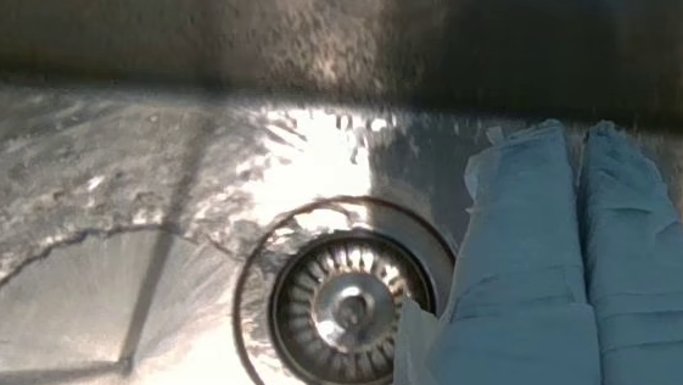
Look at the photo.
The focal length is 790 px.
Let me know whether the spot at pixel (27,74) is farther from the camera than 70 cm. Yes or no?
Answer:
no
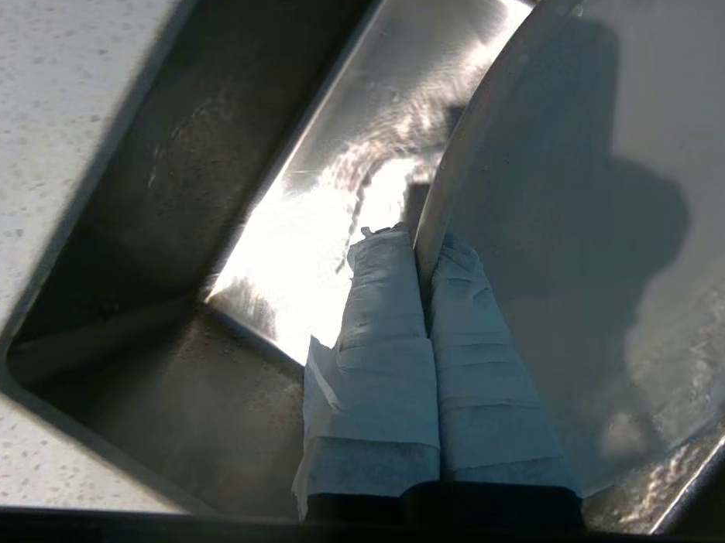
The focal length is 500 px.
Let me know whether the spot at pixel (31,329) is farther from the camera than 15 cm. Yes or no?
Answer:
yes
